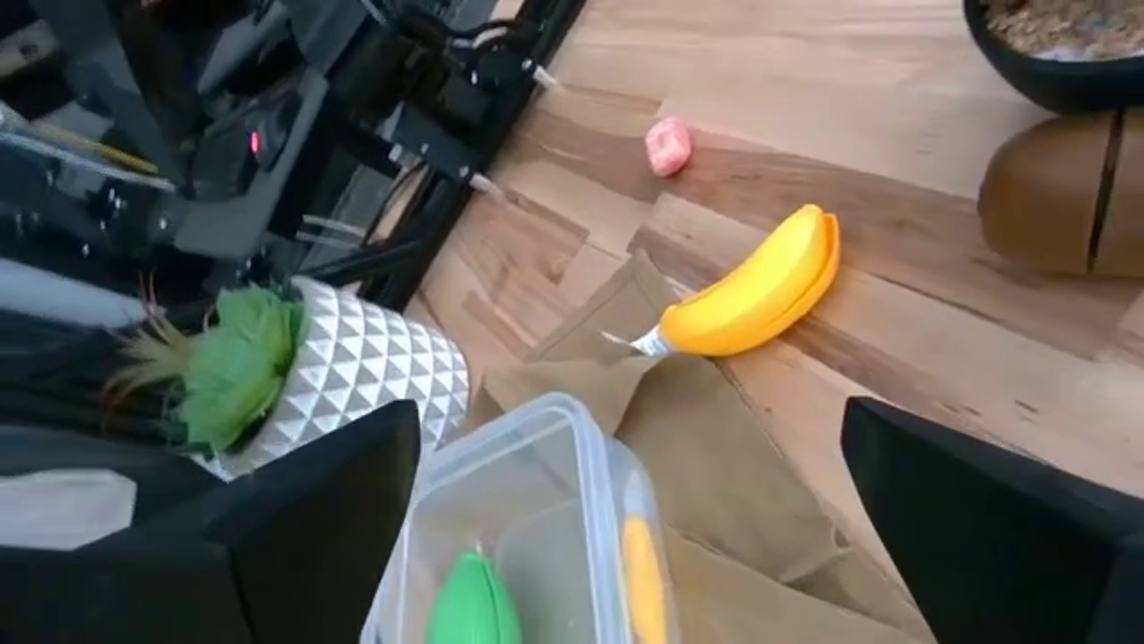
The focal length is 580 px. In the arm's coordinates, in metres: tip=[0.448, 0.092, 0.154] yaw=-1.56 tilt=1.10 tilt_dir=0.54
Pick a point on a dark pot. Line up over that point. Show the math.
Dark pot: pixel (1069, 88)
Going straight down, the gripper lands at: (922, 531)
Error right in the picture: about 0.089 m
Error up in the picture: about 0.115 m
Picture right, in the arm's axes = (cos(yaw), sin(yaw)) = (cos(-1.56), sin(-1.56)) = (0.011, -1.000)
Picture up, in the arm's axes = (-sin(yaw), cos(yaw)) = (1.000, 0.011)
Move = error right * picture right + error up * picture up = 0.089 * (0.011, -1.000) + 0.115 * (1.000, 0.011) = (0.116, -0.088) m
Target = tip + move = (0.448, 0.092) + (0.116, -0.088) = (0.564, 0.004) m
Length of the move = sqrt(0.116^2 + (-0.088)^2) = 0.146 m
Lined up before moving (within 0.02 m)? 0.146 >= 0.02, so no
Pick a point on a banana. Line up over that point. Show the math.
Banana: pixel (744, 310)
Going straight down, the gripper lands at: (922, 531)
Error right in the picture: about -0.039 m
Error up in the picture: about 0.095 m
Picture right, in the arm's axes = (cos(yaw), sin(yaw)) = (cos(-1.56), sin(-1.56)) = (0.011, -1.000)
Picture up, in the arm's axes = (-sin(yaw), cos(yaw)) = (1.000, 0.011)
Move = error right * picture right + error up * picture up = -0.039 * (0.011, -1.000) + 0.095 * (1.000, 0.011) = (0.095, 0.040) m
Target = tip + move = (0.448, 0.092) + (0.095, 0.040) = (0.543, 0.132) m
Length of the move = sqrt(0.095^2 + 0.040^2) = 0.103 m
Lined up before moving (within 0.02 m)? 0.103 >= 0.02, so no
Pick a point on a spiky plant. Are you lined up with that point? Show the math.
Spiky plant: pixel (224, 365)
Going straight down, the gripper lands at: (922, 531)
Error right in the picture: about -0.299 m
Error up in the picture: about 0.108 m
Picture right, in the arm's axes = (cos(yaw), sin(yaw)) = (cos(-1.56), sin(-1.56)) = (0.011, -1.000)
Picture up, in the arm's axes = (-sin(yaw), cos(yaw)) = (1.000, 0.011)
Move = error right * picture right + error up * picture up = -0.299 * (0.011, -1.000) + 0.108 * (1.000, 0.011) = (0.105, 0.300) m
Target = tip + move = (0.448, 0.092) + (0.105, 0.300) = (0.553, 0.392) m
Length of the move = sqrt(0.105^2 + 0.300^2) = 0.318 m
Lined up (within 0.02 m)? 0.318 >= 0.02, so no
